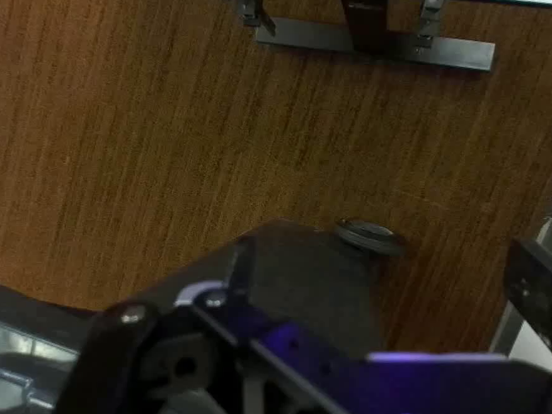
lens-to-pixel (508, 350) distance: 1295 mm
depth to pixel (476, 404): 83 mm
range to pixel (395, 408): 74 mm
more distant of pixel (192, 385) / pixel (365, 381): pixel (192, 385)
